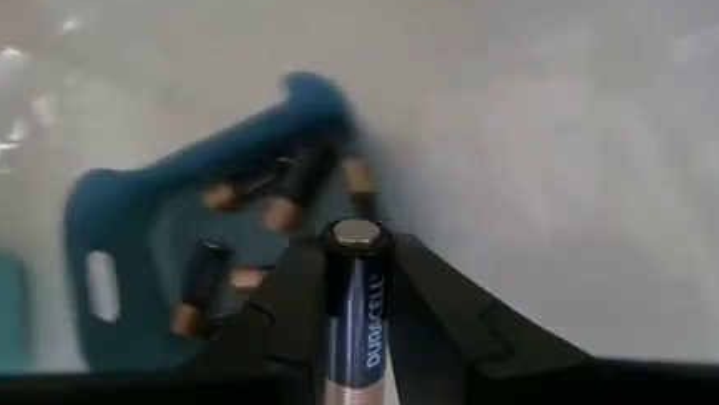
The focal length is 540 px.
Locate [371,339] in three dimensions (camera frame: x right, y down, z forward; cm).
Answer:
(0.2, 2.5, 10.2)

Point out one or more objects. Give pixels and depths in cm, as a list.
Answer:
- single battery [354,324]: 10.0 cm

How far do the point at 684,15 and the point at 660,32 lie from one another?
1.0 centimetres

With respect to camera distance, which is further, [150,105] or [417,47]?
[150,105]

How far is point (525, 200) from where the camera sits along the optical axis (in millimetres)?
236

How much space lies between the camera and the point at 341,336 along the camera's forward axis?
10.1cm

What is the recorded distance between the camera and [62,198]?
32.7cm

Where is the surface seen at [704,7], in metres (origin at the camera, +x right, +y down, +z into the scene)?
(0.134, -0.076, 0.220)

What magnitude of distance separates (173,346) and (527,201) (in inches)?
7.21

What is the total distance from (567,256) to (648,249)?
2.9 cm

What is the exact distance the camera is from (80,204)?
0.244 meters

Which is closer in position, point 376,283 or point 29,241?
point 376,283

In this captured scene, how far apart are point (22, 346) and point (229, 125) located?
0.190m

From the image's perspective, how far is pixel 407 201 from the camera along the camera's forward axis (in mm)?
252

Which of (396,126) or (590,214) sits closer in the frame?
(590,214)

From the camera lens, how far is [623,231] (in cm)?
22.3

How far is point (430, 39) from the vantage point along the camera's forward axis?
256 mm

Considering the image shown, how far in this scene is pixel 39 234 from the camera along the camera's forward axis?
13.01 inches
